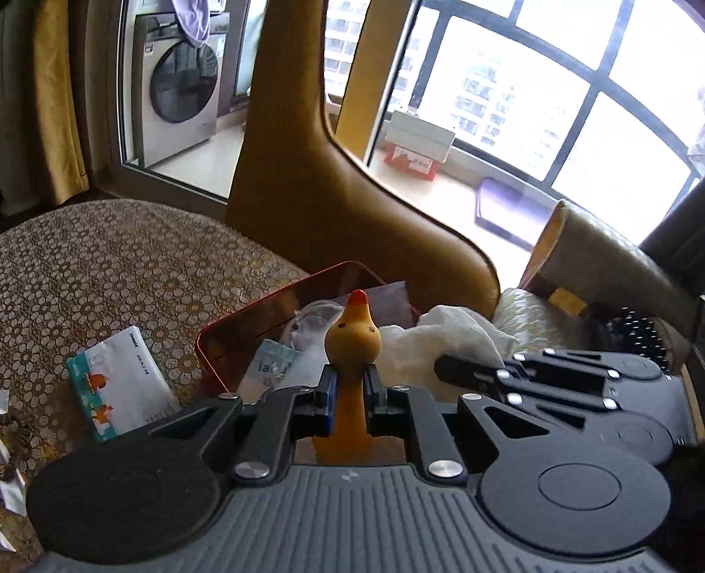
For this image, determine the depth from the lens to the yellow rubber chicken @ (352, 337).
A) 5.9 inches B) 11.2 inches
A
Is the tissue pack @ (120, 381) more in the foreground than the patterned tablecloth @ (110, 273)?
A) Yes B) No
A
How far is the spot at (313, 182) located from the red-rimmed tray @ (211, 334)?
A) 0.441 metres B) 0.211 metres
A
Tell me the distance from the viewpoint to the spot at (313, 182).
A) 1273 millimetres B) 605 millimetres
B
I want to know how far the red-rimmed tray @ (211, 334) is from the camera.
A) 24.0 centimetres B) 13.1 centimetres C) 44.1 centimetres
A
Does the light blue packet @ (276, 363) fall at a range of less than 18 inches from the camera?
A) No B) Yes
B
